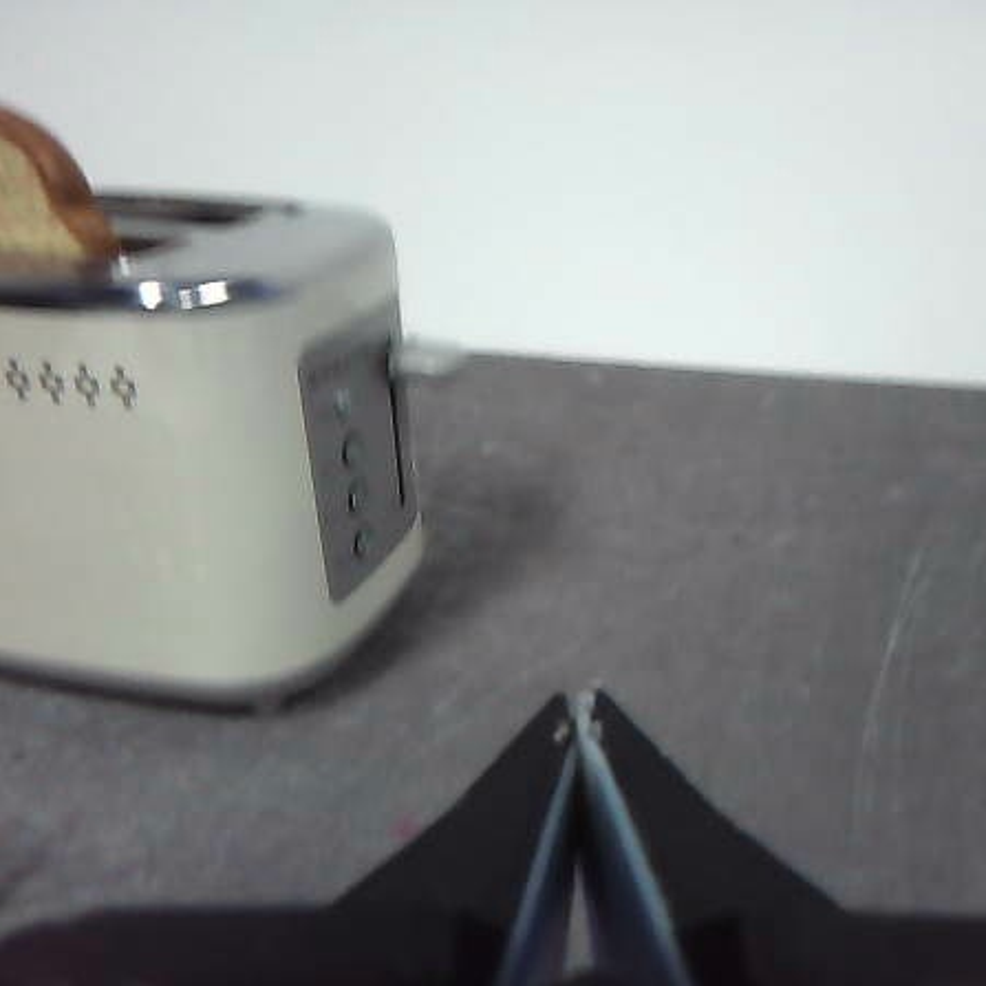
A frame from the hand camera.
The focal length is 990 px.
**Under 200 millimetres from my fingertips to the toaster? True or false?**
false

